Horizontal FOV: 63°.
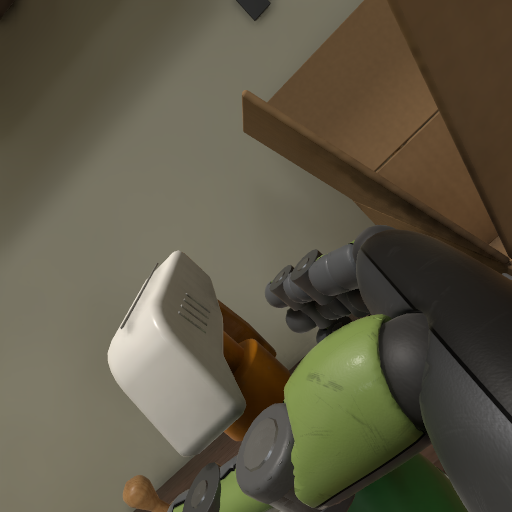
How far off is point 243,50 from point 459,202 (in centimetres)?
27.5

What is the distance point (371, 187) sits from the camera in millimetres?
179

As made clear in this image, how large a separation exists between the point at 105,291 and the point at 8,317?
12.6 cm

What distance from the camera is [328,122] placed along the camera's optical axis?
39.0 cm

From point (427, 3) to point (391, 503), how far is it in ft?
0.50

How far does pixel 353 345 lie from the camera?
0.09m

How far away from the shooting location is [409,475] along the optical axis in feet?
0.54

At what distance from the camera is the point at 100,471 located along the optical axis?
0.57 meters

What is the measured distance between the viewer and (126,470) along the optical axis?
57.4cm

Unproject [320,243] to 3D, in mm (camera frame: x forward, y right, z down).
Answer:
(506, 78, -15)

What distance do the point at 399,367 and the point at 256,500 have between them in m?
0.05

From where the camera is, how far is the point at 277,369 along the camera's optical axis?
0.501 feet

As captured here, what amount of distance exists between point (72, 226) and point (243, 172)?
212 mm

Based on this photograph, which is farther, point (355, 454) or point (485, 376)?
point (355, 454)

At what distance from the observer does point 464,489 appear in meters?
0.07

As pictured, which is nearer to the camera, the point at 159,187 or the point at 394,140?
the point at 394,140

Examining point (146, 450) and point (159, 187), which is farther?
point (146, 450)

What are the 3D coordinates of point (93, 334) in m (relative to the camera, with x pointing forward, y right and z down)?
(0.525, -0.205, 0.099)

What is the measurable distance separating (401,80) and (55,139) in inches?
14.58

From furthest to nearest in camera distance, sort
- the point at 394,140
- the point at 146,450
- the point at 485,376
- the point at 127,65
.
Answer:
the point at 146,450 → the point at 127,65 → the point at 394,140 → the point at 485,376

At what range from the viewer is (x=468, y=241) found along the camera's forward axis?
0.523ft

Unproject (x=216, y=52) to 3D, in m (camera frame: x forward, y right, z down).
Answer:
(0.452, -0.043, -0.221)

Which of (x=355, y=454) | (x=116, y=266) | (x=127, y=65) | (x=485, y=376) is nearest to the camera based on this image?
(x=485, y=376)
